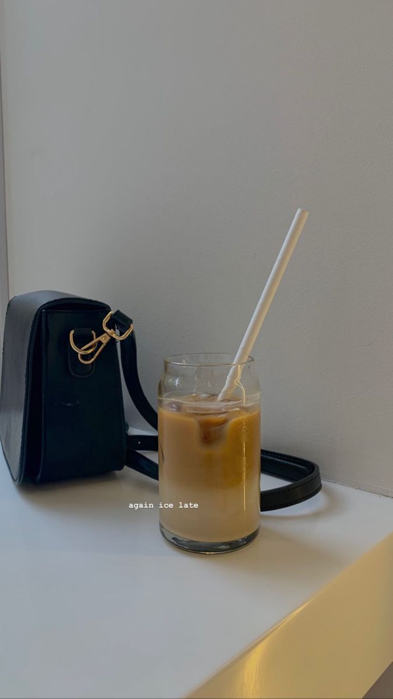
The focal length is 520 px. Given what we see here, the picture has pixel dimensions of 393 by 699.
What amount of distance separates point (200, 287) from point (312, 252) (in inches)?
6.0

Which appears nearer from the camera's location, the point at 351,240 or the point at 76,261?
the point at 351,240

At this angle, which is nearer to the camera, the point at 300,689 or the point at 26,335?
the point at 300,689

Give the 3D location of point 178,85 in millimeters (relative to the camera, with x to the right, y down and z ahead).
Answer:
(-21, -312, 619)

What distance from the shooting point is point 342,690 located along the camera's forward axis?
344 mm

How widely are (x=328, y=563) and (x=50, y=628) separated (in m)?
0.19

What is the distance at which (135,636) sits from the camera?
0.30 metres

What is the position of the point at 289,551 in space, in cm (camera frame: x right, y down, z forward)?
(7, 15, 39)

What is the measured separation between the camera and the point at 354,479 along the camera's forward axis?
0.50 m

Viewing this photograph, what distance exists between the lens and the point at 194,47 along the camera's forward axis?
1.96 ft

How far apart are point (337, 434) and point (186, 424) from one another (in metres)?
0.19

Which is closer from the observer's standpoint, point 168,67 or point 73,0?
point 168,67

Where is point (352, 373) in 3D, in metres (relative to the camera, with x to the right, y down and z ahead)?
(0.15, 0.02, 0.49)

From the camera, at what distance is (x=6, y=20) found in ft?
3.01

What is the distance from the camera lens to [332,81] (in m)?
0.48

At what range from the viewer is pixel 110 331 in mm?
516

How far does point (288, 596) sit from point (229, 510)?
0.08 metres

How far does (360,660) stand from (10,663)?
0.24m

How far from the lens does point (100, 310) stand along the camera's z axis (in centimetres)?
52

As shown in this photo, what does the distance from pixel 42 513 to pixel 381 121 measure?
46 centimetres

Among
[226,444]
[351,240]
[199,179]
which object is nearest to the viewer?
[226,444]

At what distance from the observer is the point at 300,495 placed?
18.1 inches

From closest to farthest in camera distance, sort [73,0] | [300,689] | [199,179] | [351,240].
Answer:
[300,689] < [351,240] < [199,179] < [73,0]
